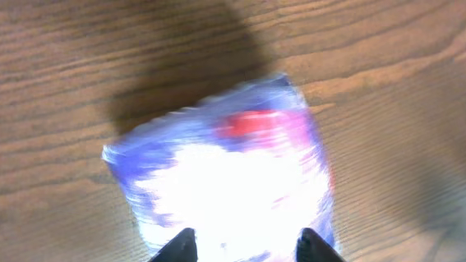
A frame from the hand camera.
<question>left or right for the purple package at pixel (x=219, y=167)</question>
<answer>left</answer>
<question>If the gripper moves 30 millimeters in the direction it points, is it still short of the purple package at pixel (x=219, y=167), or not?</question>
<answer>yes</answer>
